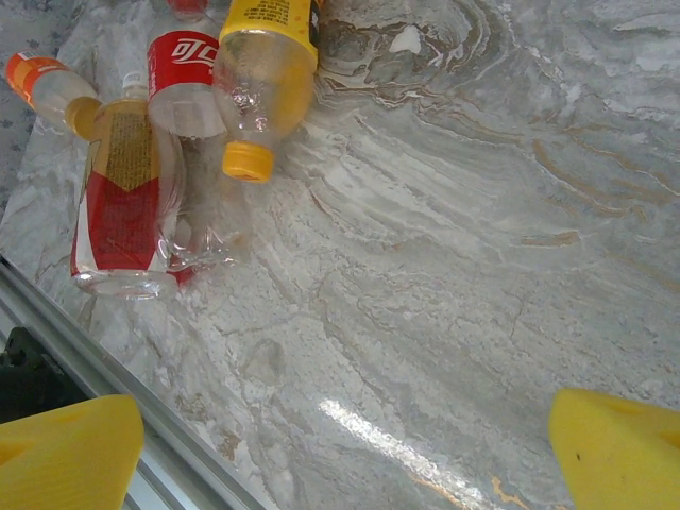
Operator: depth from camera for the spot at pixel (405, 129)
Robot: 24.2 centimetres
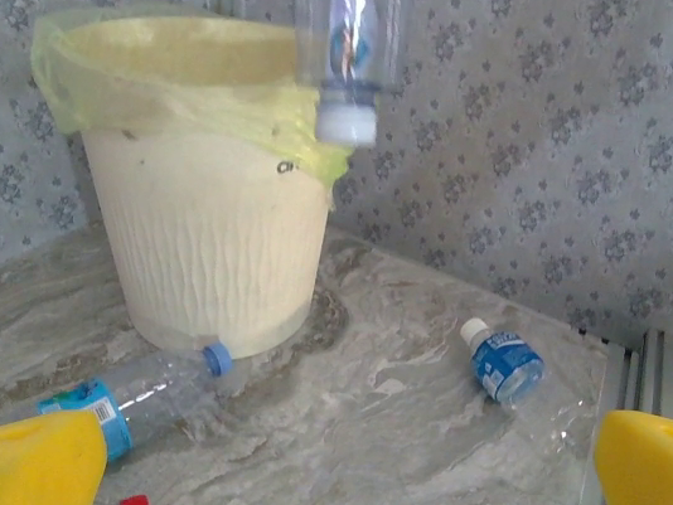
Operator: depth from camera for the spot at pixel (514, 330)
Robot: 62.5 centimetres
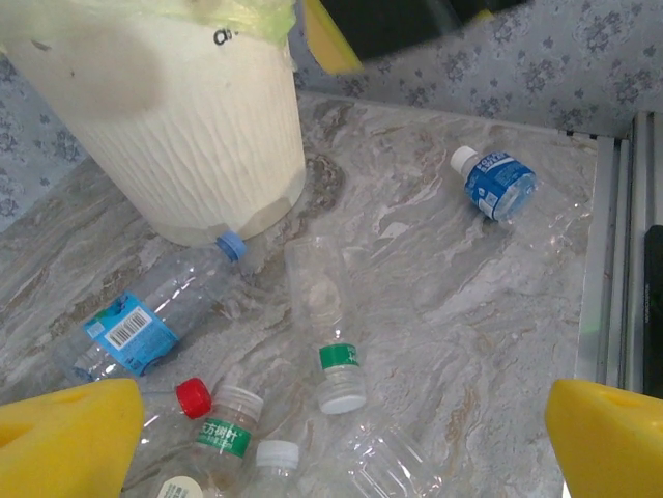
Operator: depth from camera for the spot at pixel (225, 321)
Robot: 42.4 centimetres
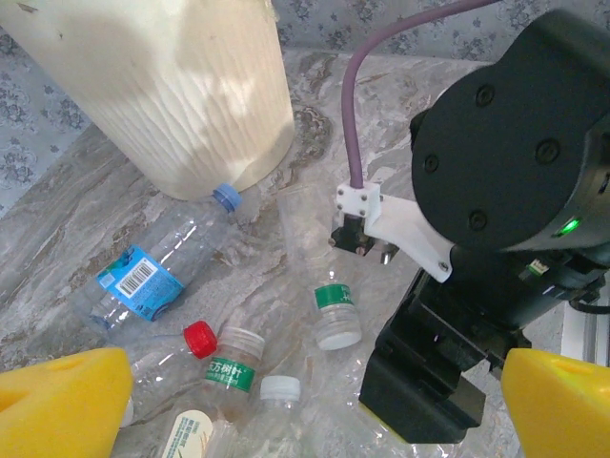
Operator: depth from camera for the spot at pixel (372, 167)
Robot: 45.7 centimetres
